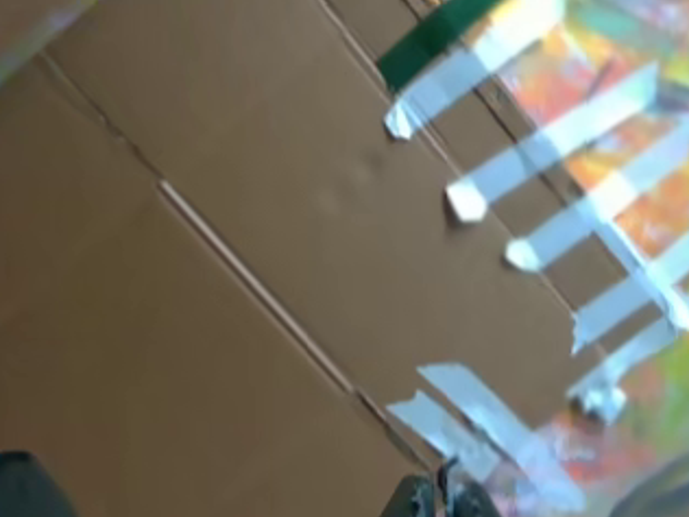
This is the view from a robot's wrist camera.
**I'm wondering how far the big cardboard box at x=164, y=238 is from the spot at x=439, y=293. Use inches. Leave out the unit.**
14.6

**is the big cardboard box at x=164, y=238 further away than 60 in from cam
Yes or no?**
No

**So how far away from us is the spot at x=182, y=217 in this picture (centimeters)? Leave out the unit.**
96.5

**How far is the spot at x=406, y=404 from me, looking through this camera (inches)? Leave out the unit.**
39.5

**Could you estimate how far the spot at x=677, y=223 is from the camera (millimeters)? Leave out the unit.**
960

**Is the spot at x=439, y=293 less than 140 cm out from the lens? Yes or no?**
Yes

